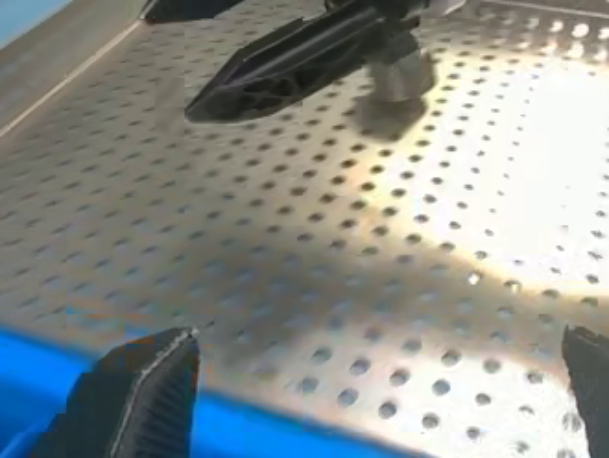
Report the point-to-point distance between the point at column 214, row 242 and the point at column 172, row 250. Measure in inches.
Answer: 0.7 inches
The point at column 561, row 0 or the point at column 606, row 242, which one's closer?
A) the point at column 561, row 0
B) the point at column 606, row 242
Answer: B
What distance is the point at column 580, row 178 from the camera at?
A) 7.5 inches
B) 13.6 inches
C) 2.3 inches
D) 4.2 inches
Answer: B
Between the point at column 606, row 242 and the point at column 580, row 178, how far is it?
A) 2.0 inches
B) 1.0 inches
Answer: A
